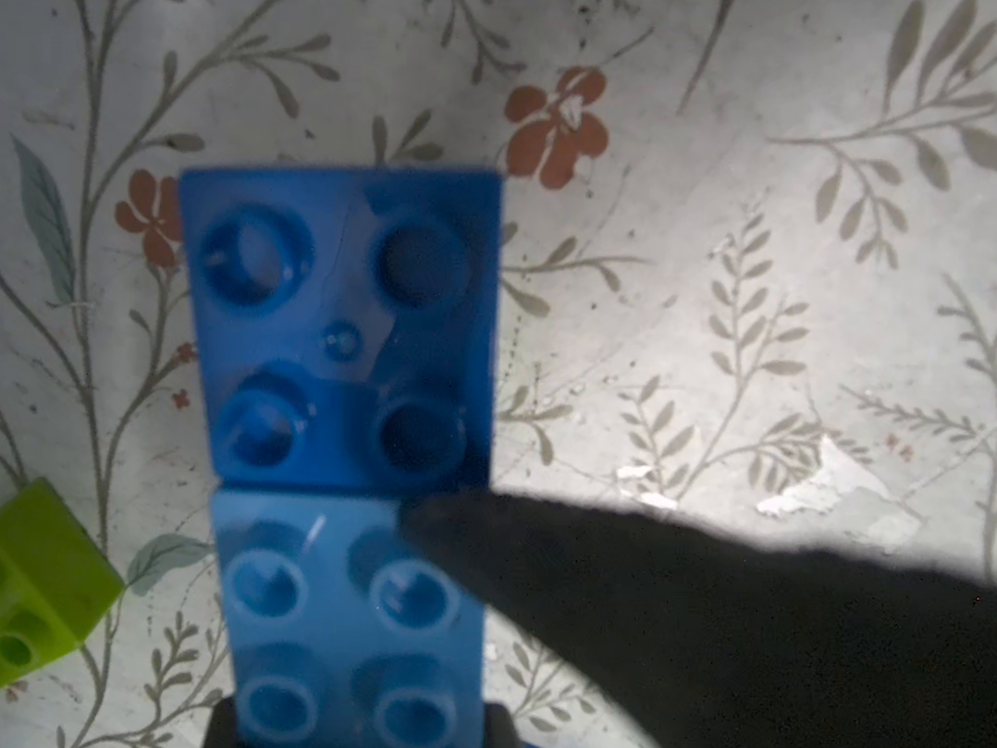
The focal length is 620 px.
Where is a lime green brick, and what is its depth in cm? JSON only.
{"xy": [11, 594], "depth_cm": 12.9}
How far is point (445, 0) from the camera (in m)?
0.104
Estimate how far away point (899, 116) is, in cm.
10.3
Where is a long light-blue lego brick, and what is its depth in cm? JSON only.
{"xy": [357, 631], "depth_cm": 7.2}
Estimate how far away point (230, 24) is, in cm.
10.8
